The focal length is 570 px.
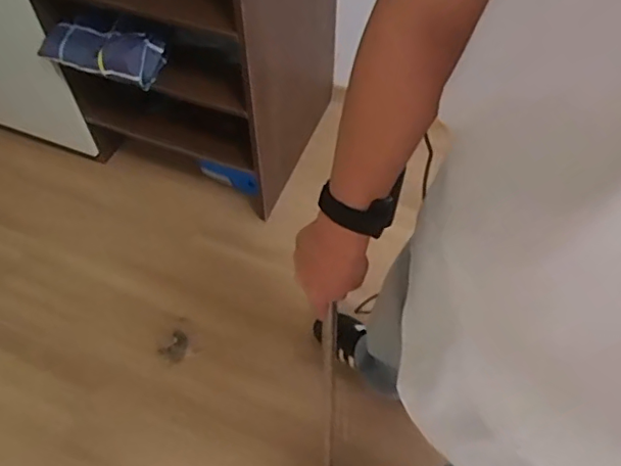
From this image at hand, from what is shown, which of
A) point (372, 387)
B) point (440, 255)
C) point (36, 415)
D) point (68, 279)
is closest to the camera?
point (440, 255)

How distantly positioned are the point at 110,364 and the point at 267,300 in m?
0.424

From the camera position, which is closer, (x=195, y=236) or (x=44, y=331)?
(x=44, y=331)

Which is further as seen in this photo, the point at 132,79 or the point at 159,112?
the point at 159,112

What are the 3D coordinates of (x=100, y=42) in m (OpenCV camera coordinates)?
(-0.482, -0.437, 1.252)

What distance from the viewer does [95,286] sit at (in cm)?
152.1

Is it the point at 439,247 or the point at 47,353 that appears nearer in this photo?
the point at 439,247

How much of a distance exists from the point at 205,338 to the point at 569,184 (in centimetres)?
130.9

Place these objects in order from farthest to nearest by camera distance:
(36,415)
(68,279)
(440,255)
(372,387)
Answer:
(68,279) → (36,415) → (372,387) → (440,255)

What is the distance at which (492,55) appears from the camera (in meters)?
0.275

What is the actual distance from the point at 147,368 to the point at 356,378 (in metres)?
0.532

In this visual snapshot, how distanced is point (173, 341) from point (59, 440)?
0.337 metres

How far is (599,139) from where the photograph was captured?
226mm

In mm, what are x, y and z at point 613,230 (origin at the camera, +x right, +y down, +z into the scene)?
(116, -2, 230)

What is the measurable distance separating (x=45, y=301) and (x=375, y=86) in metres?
1.331

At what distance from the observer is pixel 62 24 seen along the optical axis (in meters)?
1.263

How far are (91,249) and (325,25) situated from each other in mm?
962

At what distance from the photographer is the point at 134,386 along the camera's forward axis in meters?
1.380

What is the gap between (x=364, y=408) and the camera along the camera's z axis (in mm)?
1277

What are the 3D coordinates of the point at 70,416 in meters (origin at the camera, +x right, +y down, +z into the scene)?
(-0.571, 0.435, 1.354)

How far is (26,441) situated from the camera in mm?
1321

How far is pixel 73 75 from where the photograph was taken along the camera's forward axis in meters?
1.389

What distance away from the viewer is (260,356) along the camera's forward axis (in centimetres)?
144.0
